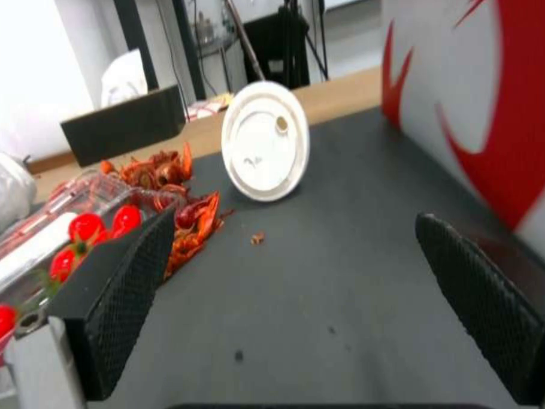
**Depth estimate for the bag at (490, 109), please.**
That's 0.193 meters.

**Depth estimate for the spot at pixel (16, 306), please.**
That's 0.242 meters.

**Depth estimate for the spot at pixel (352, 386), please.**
That's 0.158 meters.

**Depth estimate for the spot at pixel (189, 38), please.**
That's 1.245 meters.

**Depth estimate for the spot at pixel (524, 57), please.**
That's 0.163 meters.

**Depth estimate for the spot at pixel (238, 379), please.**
That's 0.177 meters.

